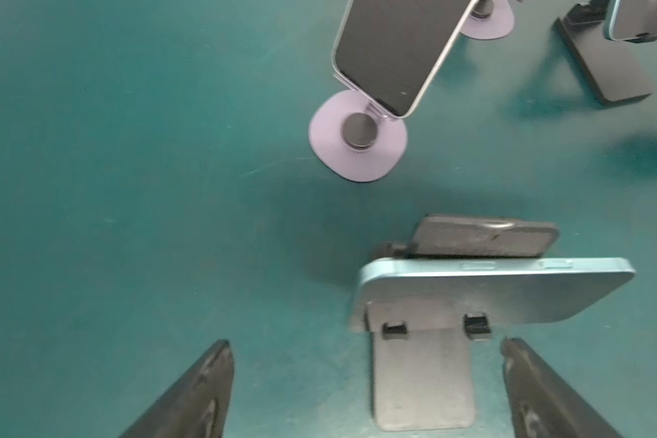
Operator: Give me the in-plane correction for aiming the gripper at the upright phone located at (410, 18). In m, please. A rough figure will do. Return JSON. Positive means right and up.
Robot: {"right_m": 0.03, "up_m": 0.08}
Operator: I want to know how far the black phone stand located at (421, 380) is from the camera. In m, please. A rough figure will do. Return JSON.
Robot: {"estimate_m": 0.23}
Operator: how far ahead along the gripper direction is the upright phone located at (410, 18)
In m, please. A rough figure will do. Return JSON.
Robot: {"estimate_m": 0.16}
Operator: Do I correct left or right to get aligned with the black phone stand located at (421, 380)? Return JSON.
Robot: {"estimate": "right"}
